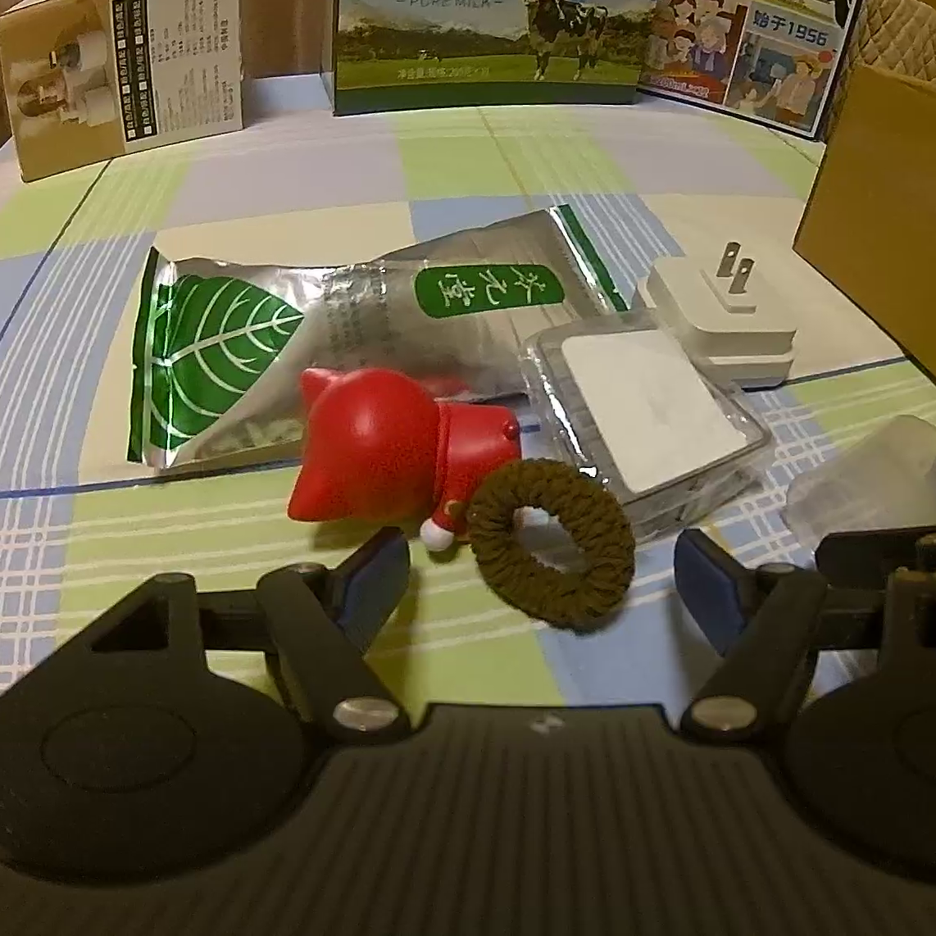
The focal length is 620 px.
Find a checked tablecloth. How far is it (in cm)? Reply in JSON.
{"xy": [29, 378], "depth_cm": 19.2}
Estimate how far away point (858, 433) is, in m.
0.25
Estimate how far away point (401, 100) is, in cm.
42.2
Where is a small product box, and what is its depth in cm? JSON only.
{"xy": [127, 62], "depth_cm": 29.1}
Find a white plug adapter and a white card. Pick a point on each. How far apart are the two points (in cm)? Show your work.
White plug adapter: pixel (718, 312), depth ≈ 24.2 cm
White card: pixel (645, 416), depth ≈ 18.9 cm
Offset across the image ≈ 5.6 cm
Depth offset = 24.2 - 18.9 = 5.3 cm
Total distance = √(offset across the image² + depth offset²) = √(5.6² + 5.3²) = 7.7 cm
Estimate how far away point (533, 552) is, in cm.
17.3
